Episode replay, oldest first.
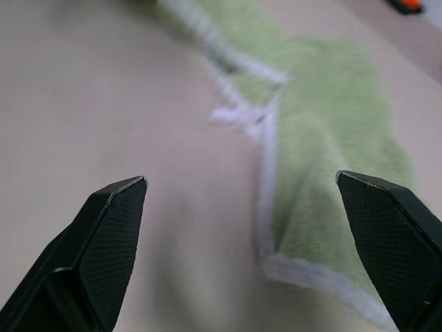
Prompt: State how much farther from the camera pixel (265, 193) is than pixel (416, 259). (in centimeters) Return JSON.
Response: {"value_cm": 9.9}

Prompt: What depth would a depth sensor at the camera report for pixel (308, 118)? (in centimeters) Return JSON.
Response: {"value_cm": 20.9}

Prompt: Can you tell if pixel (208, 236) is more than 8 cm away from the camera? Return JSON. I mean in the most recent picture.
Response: {"value": true}

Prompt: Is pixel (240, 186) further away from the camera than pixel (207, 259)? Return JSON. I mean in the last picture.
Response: {"value": true}

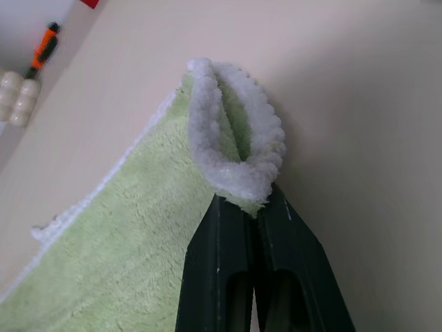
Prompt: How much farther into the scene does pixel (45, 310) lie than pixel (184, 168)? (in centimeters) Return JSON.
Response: {"value_cm": 6.4}

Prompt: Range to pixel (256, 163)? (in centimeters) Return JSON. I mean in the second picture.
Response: {"value_cm": 7.5}

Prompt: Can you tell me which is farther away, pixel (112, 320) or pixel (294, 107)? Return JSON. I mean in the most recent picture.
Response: {"value": "pixel (112, 320)"}

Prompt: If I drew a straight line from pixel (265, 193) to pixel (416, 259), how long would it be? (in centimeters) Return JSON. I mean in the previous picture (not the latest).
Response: {"value_cm": 10.1}

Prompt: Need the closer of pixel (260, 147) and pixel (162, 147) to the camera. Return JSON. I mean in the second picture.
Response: {"value": "pixel (260, 147)"}

